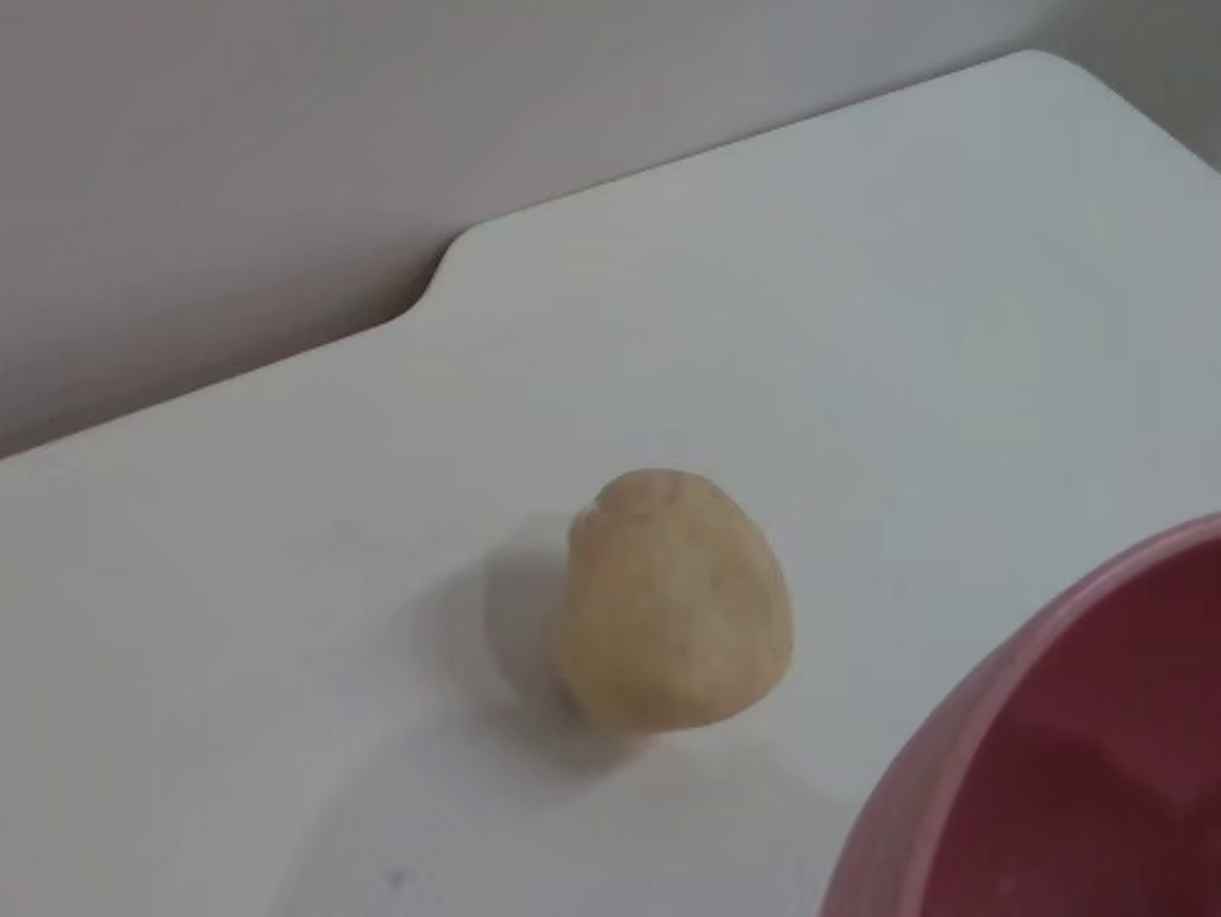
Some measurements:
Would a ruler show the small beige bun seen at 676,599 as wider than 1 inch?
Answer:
yes
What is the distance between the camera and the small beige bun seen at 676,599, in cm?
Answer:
The distance between the lens and the small beige bun seen at 676,599 is 34 centimeters.
